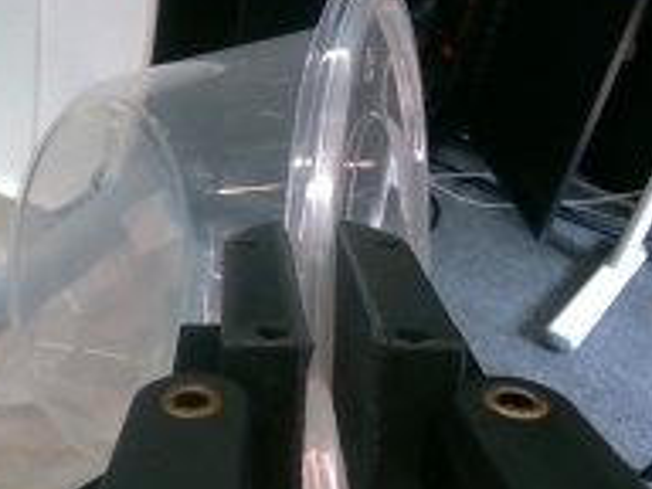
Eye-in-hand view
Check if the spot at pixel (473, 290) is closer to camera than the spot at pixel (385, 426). No.
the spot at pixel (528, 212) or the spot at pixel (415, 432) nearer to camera spot at pixel (415, 432)
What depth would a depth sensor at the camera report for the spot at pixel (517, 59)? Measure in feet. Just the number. 6.0
